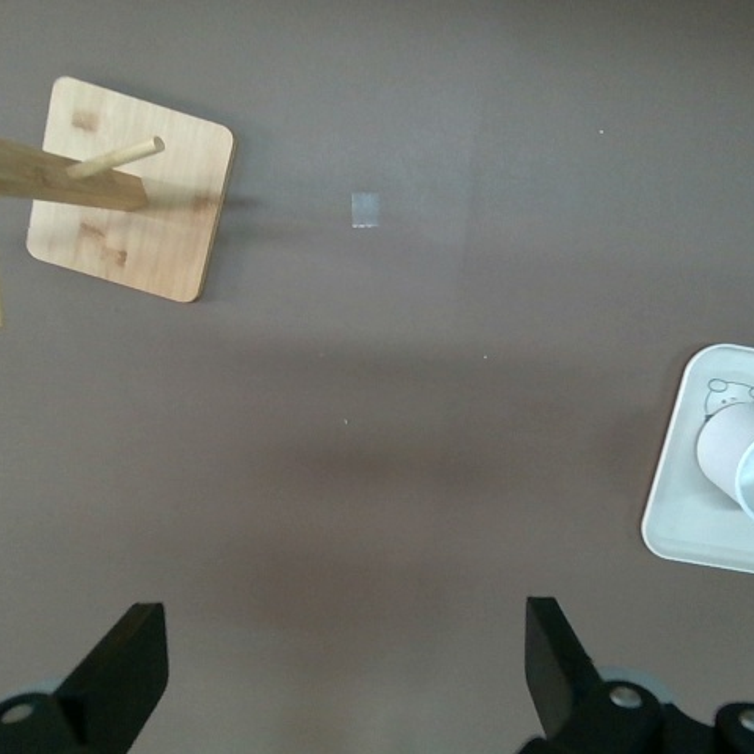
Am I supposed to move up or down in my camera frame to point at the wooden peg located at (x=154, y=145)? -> up
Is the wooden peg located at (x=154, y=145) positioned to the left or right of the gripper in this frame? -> left
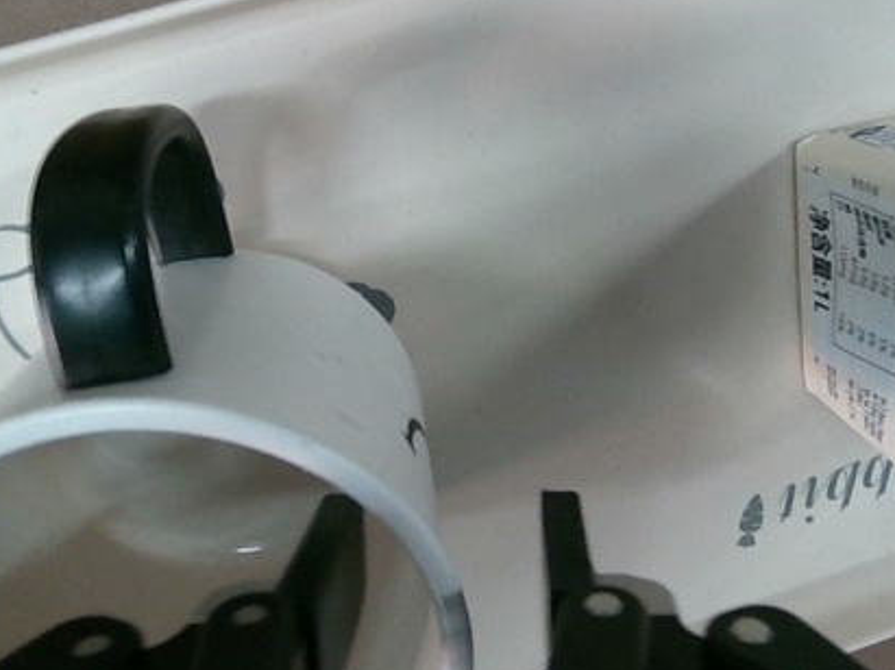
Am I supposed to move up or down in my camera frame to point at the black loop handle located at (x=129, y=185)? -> up
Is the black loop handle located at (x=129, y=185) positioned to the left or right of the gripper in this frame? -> left
